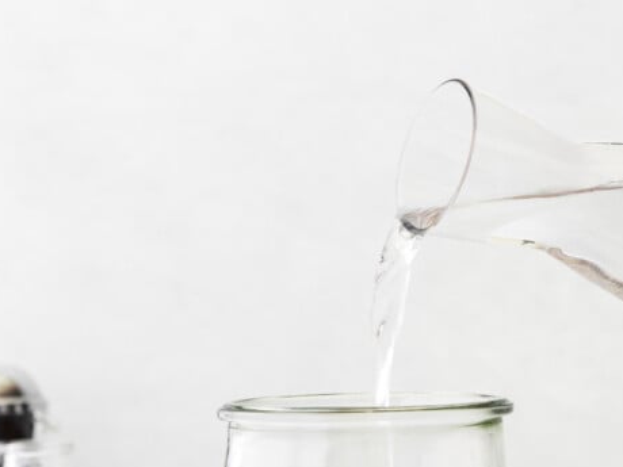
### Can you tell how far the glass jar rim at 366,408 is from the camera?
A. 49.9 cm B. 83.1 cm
B

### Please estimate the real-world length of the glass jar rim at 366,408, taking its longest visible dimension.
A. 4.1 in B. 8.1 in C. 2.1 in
A

